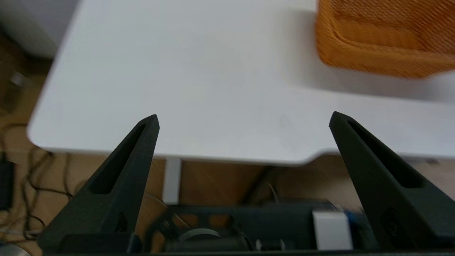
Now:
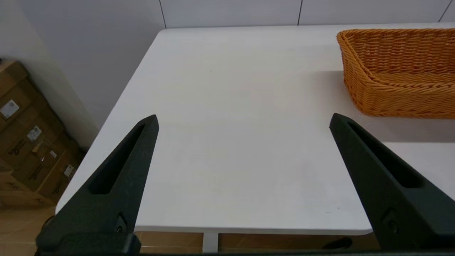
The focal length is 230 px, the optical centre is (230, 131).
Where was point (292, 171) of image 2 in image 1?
[250, 112]
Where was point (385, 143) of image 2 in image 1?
[332, 92]
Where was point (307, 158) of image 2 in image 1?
[265, 101]
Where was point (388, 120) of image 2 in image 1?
[341, 70]
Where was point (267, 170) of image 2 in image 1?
[229, 109]
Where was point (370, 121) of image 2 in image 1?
[325, 70]
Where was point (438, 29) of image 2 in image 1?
out of view
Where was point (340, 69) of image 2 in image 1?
[312, 8]
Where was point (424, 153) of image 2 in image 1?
[358, 104]
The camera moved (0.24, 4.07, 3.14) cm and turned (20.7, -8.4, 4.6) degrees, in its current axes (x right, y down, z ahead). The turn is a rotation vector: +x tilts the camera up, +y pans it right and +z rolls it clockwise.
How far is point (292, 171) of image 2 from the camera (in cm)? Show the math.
Match in image 1: (250, 112)
Lens distortion: small
With the camera's turn undone = (250, 112) rotated by (-20.7, 8.4, -4.6) degrees = (288, 194)
Parallax in y = 194 - 171 = 23 px
Pixels from centre = 194 - 131 = 63 px
Depth = (focal length × move down - pixels from centre × move ahead) / parallax = (230 × 4.07 - 63 × 3.14) / 23 = (936.1 - 197.82) / 23 = 738.28 / 23 = 32.1 cm
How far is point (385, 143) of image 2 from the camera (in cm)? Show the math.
Match in image 1: (332, 92)
Lens distortion: small
With the camera's turn undone = (332, 92) rotated by (-20.7, 8.4, -4.6) degrees = (375, 166)
Parallax in y = 166 - 143 = 23 px
Pixels from centre = 166 - 131 = 35 px
Depth = (focal length × move down - pixels from centre × move ahead) / parallax = (230 × 4.07 - 35 × 3.14) / 23 = (936.1 - 109.9) / 23 = 826.2 / 23 = 35.9 cm
